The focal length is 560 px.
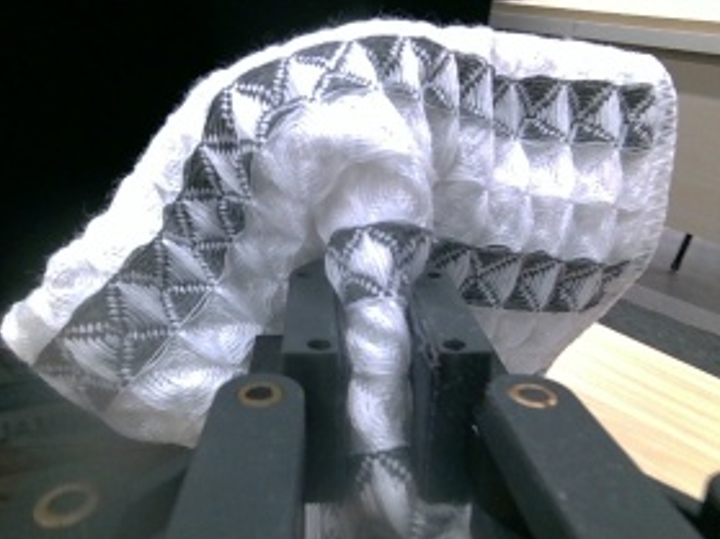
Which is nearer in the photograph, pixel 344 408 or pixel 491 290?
pixel 344 408

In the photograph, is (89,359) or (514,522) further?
(89,359)

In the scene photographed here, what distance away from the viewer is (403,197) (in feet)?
0.283

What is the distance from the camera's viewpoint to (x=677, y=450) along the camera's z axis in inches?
15.56

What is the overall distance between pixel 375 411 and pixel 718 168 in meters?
1.598

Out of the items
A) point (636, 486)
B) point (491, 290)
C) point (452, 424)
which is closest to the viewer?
point (636, 486)

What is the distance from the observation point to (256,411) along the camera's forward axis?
6.5 cm

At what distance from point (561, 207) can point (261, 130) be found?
0.174ft

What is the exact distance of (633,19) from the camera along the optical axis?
1.438 meters

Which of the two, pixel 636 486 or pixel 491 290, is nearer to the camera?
pixel 636 486

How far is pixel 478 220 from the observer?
9.7cm

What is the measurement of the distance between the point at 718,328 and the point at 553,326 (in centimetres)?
167.8

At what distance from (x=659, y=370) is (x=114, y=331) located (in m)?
0.468

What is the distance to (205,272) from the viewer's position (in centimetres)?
9.2

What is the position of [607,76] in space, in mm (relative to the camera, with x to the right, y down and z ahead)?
(42, -33, 99)

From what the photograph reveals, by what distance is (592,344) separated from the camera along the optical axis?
489 millimetres

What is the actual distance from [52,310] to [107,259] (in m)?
0.014

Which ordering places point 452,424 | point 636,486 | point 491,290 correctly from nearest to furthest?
point 636,486
point 452,424
point 491,290

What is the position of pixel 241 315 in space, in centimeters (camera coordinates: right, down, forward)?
(-2.0, 0.8, 9.5)

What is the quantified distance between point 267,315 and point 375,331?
0.85 inches

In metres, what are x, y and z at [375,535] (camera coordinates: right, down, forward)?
(0.002, 0.039, 0.082)

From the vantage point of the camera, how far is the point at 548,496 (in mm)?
56

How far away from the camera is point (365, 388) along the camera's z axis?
0.082 m
